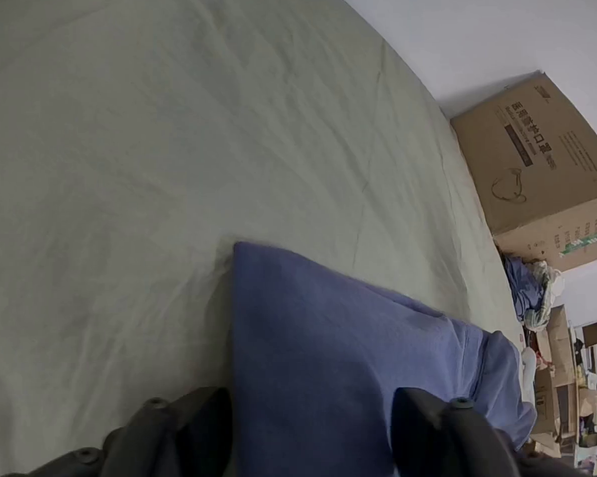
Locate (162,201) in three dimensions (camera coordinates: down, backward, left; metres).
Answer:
(-0.017, -0.115, 0.059)

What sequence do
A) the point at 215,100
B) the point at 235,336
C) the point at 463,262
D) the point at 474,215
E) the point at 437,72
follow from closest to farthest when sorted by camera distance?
1. the point at 235,336
2. the point at 215,100
3. the point at 463,262
4. the point at 474,215
5. the point at 437,72

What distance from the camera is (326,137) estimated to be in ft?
0.754

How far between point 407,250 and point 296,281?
16.3 centimetres

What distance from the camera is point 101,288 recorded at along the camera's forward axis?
0.086 m

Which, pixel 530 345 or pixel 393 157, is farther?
pixel 530 345

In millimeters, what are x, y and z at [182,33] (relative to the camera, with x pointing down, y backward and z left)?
(-151, -163, 86)

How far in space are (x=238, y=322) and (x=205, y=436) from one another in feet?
0.159

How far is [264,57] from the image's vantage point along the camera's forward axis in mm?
218

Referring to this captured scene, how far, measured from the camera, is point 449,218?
0.400 m

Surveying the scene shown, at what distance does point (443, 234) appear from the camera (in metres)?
0.351

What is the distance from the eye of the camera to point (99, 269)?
0.288 ft

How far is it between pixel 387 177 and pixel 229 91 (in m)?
0.181

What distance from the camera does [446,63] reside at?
852 millimetres

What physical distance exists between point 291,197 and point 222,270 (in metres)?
0.069

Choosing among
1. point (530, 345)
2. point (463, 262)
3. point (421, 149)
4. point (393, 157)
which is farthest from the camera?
point (530, 345)

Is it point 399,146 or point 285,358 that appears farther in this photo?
point 399,146

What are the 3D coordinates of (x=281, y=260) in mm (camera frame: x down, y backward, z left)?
(10, -131, 8)

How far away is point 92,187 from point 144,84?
2.85 inches

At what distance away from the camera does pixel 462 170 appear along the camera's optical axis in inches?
27.50

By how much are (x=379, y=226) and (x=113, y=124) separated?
0.663 feet

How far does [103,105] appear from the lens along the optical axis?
0.358 ft
